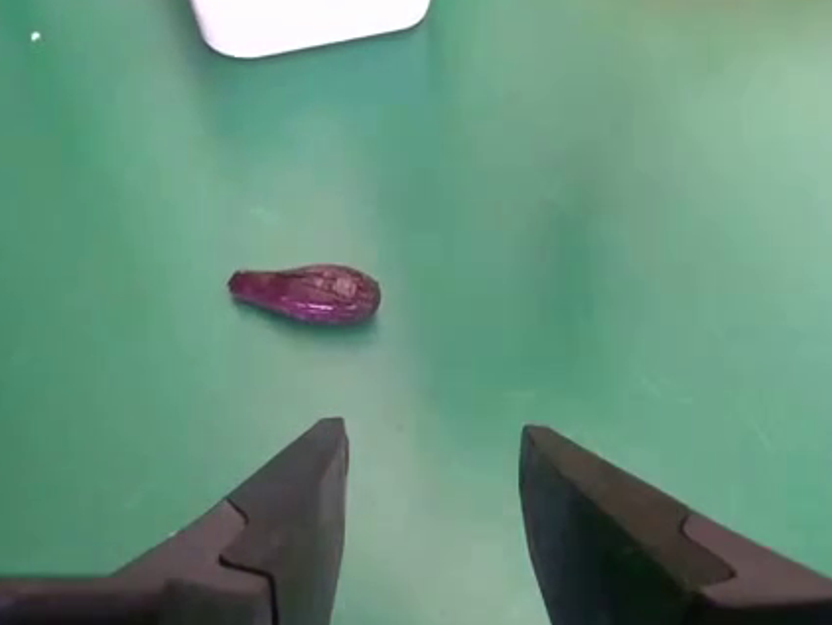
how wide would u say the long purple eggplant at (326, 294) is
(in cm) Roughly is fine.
About 2 centimeters.
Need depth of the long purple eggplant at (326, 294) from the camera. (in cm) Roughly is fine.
About 25 centimeters.
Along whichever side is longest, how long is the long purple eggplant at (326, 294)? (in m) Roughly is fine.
About 0.06 meters.
